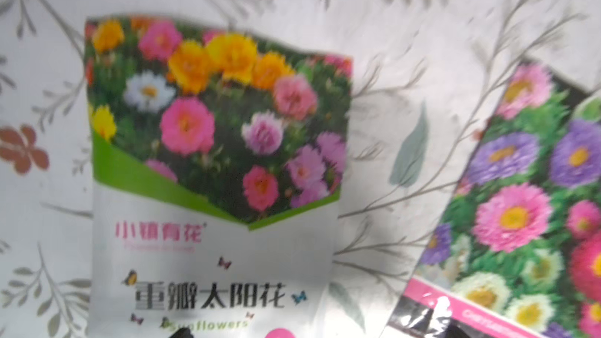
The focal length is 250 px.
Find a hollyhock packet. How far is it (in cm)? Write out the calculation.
Location: (219, 110)
Endpoints: (94, 210), (336, 217)
Size in the image = sqrt((336 - 94)^2 + (217 - 210)^2) = 242 px
Physical size ≈ 10.1 cm
Depth = focal length * physical size / size in the image = 250 * 10.1 / 242 = 10.4 cm
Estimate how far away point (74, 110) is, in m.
0.10
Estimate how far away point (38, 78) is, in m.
0.10
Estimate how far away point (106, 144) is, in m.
0.10
